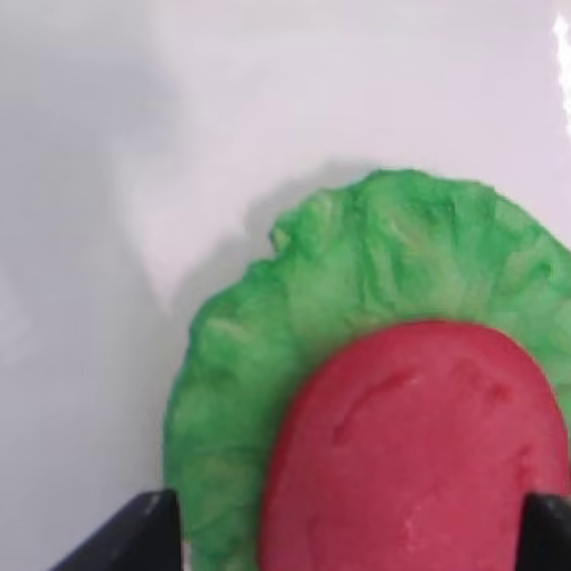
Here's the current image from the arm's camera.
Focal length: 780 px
Moving straight along its axis, the tool tip reaches the level of the tray at pixel x=525, y=97 after 10.9 cm.
To grasp the tray at pixel x=525, y=97, the jaws have to slide right.
The tomato slice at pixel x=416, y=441 lies at roughly 15.3 cm from the camera.
The lateral move that lines the hand up with the tomato slice is 1.3 cm to the right.
Looking through the wrist camera, the vertical separation between the gripper's forward line and the tray at pixel x=525, y=97 is 5.6 cm up.
